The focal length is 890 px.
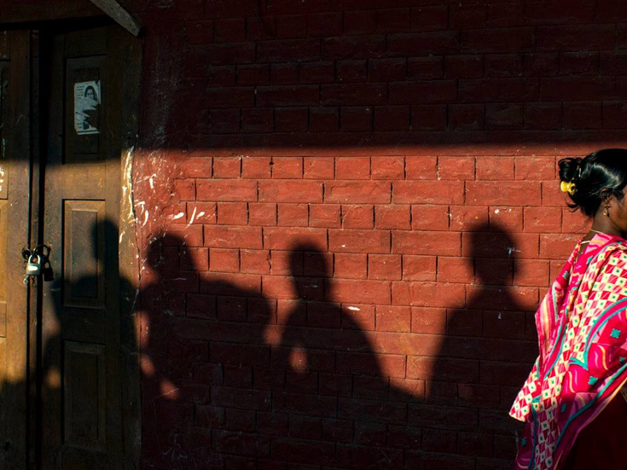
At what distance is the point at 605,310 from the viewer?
2794 millimetres

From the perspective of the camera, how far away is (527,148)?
354 cm

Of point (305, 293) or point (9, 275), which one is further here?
point (9, 275)

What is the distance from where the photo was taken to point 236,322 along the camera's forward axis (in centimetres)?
404

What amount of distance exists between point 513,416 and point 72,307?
7.89ft

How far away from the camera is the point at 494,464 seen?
366 cm

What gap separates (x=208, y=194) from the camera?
4.05 metres

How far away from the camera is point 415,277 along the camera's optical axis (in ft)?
12.2

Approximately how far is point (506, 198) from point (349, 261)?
724mm

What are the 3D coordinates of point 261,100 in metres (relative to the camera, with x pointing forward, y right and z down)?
(3.94, -0.23, -0.60)

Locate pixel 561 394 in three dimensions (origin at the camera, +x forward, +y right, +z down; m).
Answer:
(2.88, 0.80, 0.52)

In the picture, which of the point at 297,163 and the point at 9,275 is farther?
the point at 9,275

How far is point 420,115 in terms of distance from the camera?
3690mm

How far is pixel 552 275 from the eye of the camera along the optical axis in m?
3.53

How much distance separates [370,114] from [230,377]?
1.35 metres

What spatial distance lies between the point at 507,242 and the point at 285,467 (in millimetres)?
1411

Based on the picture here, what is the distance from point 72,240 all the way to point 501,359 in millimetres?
2228

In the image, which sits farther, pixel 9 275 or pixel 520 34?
pixel 9 275

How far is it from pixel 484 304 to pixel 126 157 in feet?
5.91

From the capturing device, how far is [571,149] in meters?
3.48

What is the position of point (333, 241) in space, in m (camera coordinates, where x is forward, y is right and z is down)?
(3.85, 0.09, 0.03)
